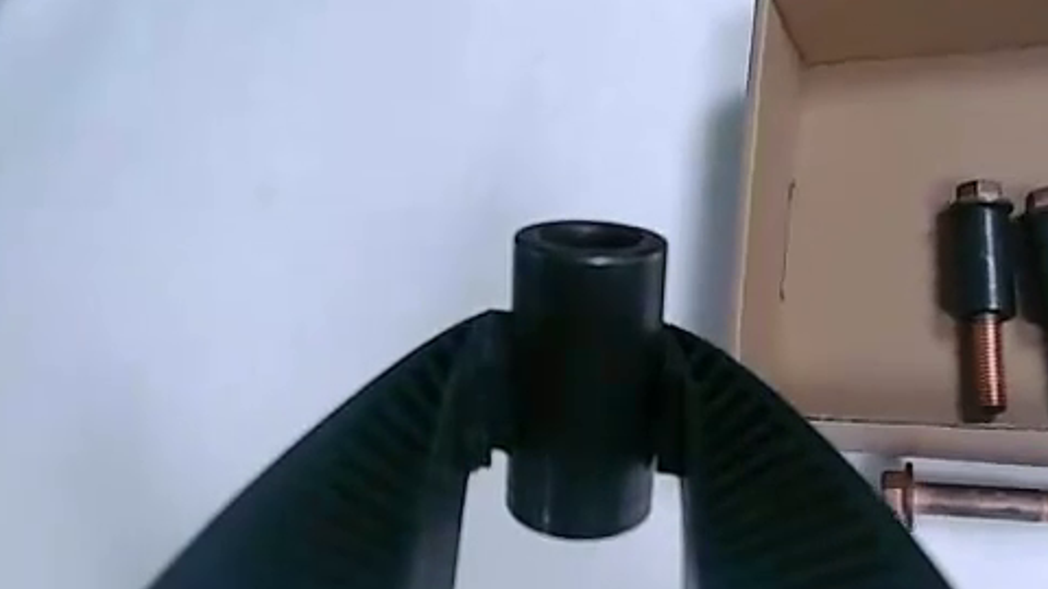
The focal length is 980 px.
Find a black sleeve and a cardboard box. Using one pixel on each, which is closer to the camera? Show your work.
Black sleeve: at (584, 409), depth ≈ 12.9 cm
Cardboard box: at (863, 234), depth ≈ 34.1 cm
Depths: 12.9 < 34.1
Closer to the camera: black sleeve
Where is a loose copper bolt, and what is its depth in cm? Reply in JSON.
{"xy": [1020, 507], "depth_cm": 28.8}
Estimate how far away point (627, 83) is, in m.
0.409
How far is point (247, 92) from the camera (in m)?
0.503
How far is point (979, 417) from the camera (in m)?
0.307
